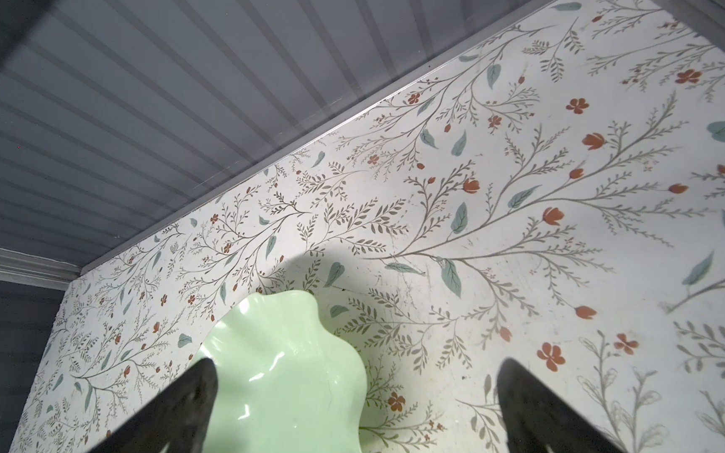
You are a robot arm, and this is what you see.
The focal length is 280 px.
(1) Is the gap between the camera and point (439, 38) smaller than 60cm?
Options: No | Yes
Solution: Yes
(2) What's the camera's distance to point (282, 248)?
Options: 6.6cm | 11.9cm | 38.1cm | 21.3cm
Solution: 38.1cm
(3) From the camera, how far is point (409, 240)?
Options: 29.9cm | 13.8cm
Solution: 29.9cm
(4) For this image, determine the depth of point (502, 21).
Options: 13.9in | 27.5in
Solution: 13.9in
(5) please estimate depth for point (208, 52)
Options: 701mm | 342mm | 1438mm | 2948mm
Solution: 342mm
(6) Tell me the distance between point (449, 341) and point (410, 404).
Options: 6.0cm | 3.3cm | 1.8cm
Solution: 6.0cm
